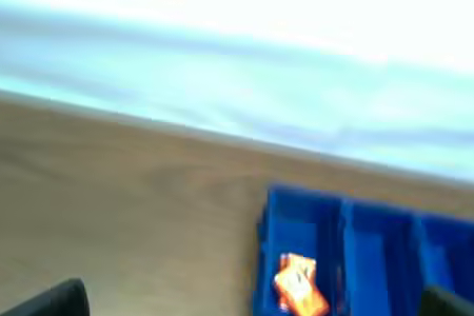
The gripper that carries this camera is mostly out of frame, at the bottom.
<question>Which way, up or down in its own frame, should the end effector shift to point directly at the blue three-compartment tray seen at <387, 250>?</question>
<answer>Down</answer>
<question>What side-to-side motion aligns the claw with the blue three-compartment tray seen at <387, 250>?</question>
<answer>Right by 17.2 cm</answer>
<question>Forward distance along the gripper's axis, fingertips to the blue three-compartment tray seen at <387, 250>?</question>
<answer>30.9 cm</answer>
